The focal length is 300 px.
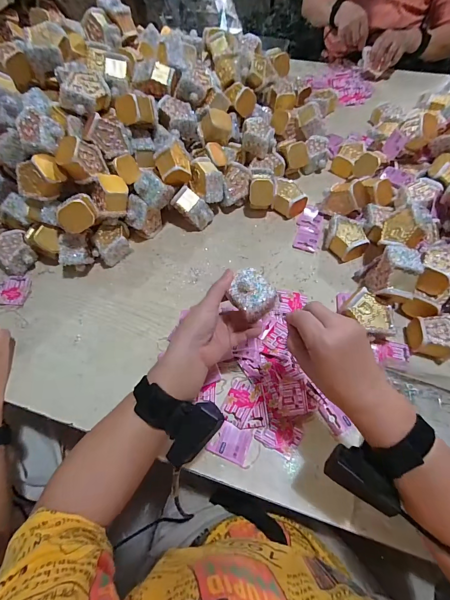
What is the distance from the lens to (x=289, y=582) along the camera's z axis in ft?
0.963

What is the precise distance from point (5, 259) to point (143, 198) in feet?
0.916

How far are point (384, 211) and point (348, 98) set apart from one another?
0.454 meters

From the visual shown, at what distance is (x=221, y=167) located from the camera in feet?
2.048

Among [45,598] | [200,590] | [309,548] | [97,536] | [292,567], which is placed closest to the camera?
[45,598]

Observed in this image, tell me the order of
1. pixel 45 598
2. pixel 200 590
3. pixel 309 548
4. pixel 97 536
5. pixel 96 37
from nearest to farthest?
1. pixel 45 598
2. pixel 200 590
3. pixel 97 536
4. pixel 309 548
5. pixel 96 37

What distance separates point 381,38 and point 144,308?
0.974 meters

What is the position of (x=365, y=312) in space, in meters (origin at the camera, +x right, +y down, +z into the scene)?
(0.221, 0.019, 0.475)

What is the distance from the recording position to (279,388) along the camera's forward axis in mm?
452

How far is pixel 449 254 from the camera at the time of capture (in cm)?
47.5

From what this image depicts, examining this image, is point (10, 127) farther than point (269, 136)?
No

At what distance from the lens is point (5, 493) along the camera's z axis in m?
0.476

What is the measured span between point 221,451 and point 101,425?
0.181 metres

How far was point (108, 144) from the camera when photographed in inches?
21.82

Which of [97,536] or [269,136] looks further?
[269,136]

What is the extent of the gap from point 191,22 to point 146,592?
85.42 inches

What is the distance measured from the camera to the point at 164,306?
1.823 ft

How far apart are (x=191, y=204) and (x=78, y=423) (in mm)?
428

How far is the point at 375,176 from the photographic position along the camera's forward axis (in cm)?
63.9

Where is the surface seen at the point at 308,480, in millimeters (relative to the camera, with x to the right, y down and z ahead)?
(114, 246, 413)

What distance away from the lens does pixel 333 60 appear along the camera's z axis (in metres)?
1.030

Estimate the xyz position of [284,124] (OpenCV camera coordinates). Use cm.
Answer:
(13.8, -40.9, 70.5)

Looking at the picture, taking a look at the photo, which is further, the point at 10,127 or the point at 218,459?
the point at 10,127
